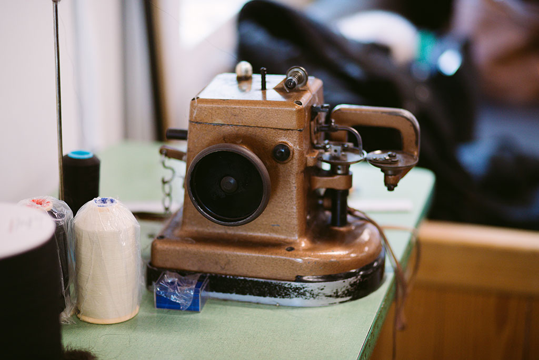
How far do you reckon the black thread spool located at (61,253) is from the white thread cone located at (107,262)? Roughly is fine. 50 mm
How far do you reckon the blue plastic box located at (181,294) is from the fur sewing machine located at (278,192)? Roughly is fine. 159 mm
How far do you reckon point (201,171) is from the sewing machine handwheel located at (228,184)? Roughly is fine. 36 mm
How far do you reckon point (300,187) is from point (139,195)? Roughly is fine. 381 mm
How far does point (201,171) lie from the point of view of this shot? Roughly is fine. 997 mm
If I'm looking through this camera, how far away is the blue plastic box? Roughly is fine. 990 mm
